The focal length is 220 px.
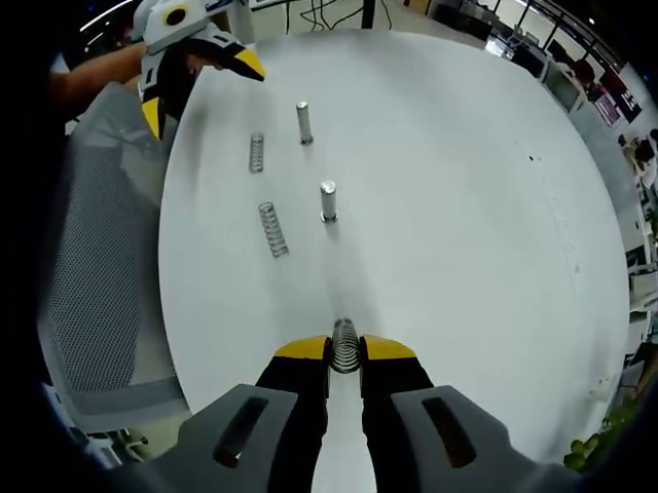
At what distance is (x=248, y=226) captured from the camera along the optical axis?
8.10 inches

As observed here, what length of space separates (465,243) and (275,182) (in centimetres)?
21.3

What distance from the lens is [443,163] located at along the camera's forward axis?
0.23 m

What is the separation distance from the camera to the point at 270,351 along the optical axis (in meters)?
0.17

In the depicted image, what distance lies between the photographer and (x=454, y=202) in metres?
0.22

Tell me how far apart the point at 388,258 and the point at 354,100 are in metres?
0.23

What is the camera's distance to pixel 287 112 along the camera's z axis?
252mm

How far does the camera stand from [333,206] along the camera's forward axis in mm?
180

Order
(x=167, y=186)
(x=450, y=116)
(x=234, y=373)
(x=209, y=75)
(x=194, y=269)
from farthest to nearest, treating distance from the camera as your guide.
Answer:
1. (x=209, y=75)
2. (x=450, y=116)
3. (x=167, y=186)
4. (x=194, y=269)
5. (x=234, y=373)

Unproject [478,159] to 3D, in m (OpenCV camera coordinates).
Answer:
(0.193, -0.113, 0.238)

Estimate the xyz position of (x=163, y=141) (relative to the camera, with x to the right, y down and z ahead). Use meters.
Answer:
(-0.285, -0.165, 0.244)

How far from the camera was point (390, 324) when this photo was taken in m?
0.18

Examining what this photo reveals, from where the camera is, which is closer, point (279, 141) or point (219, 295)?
point (219, 295)

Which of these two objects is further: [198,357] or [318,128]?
[318,128]

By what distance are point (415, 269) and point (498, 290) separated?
0.353 ft

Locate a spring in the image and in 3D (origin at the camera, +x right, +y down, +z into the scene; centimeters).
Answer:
[345, 343], at (0.5, 5.6, 11.0)

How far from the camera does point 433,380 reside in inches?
6.47

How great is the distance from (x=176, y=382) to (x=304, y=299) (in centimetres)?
20.4
